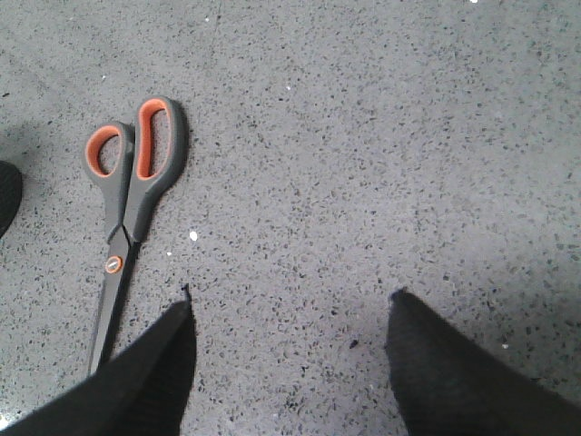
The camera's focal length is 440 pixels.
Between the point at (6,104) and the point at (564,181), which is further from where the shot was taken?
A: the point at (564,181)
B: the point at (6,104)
B
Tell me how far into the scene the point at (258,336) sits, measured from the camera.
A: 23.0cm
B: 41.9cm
A
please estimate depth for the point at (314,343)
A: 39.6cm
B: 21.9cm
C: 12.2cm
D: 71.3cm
B
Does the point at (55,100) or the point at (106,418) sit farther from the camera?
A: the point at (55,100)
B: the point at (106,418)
A
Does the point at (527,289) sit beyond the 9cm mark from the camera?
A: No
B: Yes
B
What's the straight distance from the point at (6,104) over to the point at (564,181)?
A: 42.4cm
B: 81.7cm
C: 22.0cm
A
